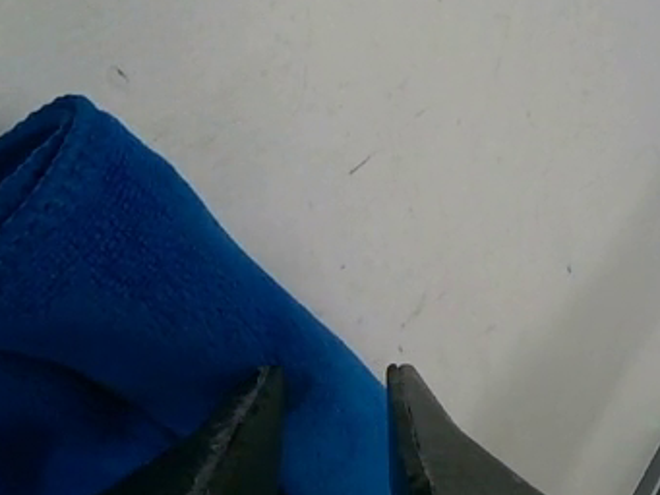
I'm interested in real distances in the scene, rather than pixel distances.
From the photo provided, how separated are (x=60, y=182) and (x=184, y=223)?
0.068 ft

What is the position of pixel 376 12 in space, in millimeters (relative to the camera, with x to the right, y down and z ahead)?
(15, -73, 234)

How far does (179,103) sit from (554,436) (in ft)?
0.792

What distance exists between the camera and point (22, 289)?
0.380 feet

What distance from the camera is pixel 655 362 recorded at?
0.414 m

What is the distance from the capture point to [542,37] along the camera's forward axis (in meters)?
0.300

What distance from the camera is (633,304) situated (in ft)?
1.268

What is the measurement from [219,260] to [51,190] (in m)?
0.029

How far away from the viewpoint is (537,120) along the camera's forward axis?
0.303 metres

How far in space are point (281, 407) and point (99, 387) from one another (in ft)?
0.113

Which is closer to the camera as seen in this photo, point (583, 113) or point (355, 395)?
point (355, 395)

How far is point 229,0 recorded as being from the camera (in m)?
0.197

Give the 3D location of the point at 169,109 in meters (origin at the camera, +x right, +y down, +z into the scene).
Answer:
(-0.039, -0.034, 0.189)

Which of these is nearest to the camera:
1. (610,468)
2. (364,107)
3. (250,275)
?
(250,275)

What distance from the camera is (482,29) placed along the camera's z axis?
27.1 centimetres

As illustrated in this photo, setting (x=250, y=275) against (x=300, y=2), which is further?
(x=300, y=2)

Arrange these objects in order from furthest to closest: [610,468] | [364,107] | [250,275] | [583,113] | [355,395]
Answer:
[610,468]
[583,113]
[364,107]
[355,395]
[250,275]

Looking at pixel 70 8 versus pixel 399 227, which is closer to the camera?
pixel 70 8

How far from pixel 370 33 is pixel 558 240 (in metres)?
0.141

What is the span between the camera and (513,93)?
0.951ft

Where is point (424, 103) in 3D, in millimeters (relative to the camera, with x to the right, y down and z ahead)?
(32, -49, 254)

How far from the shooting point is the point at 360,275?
24.2 centimetres

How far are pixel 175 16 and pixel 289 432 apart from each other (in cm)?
10.5
